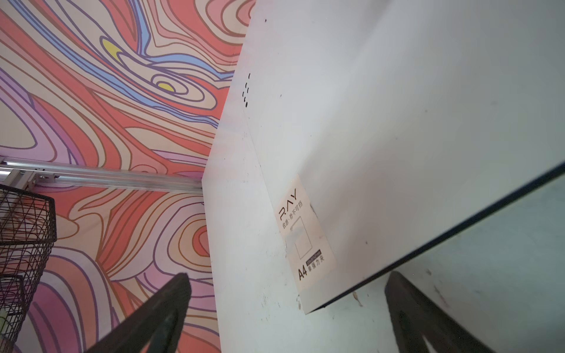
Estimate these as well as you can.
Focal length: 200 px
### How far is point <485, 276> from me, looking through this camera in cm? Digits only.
9.1

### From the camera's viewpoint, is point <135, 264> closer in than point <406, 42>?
No.

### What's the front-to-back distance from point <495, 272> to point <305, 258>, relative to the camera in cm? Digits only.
10.4

